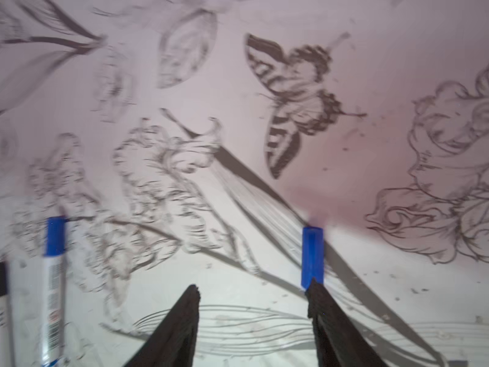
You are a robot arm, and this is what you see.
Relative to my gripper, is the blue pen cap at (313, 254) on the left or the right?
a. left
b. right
b
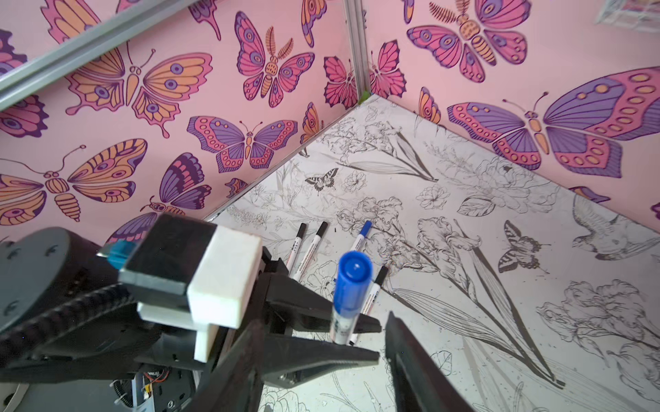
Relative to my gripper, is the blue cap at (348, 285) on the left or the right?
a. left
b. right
b
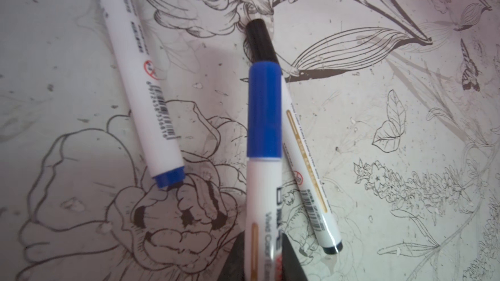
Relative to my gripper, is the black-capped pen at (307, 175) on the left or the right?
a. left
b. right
b
